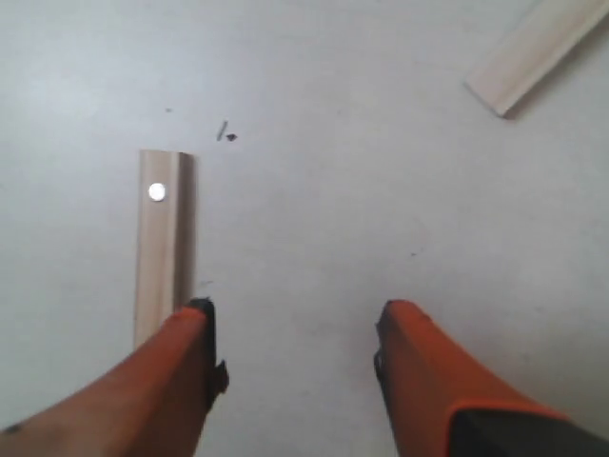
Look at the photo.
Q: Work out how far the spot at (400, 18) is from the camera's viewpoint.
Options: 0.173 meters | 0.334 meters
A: 0.173 meters
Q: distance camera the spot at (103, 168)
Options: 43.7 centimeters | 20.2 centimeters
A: 20.2 centimeters
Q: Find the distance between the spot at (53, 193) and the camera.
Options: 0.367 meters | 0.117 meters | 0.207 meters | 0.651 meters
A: 0.207 meters
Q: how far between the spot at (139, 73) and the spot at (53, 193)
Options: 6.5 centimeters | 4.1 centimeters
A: 6.5 centimeters
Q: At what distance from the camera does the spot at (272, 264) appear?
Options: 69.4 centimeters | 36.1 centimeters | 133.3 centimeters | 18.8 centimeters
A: 18.8 centimeters
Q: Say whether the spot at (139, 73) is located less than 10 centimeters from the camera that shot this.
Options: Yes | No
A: No
